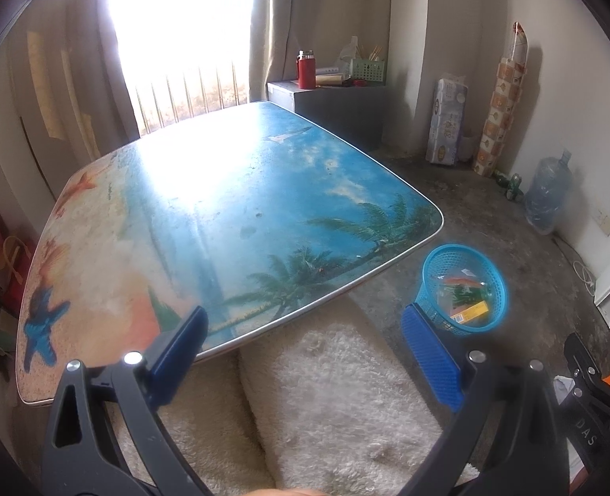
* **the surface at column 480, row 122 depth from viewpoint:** 1.14 m
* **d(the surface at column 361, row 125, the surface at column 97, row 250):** 1.28 m
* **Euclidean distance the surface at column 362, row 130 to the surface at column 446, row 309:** 1.03 m
